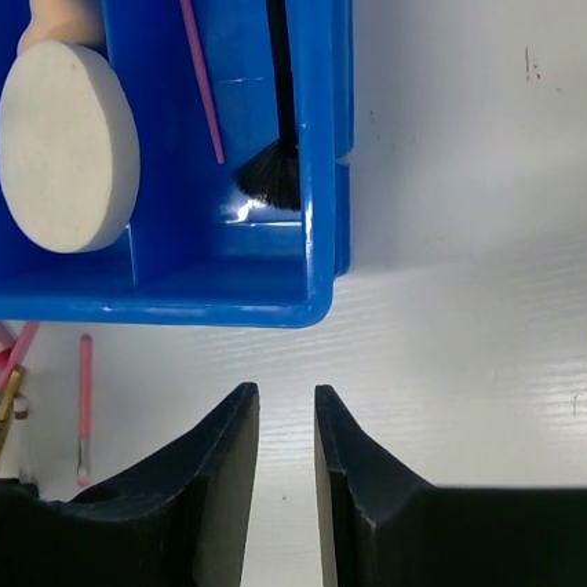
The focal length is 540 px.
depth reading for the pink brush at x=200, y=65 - 255mm.
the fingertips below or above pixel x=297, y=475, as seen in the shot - Above.
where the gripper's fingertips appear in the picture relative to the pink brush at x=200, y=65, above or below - Below.
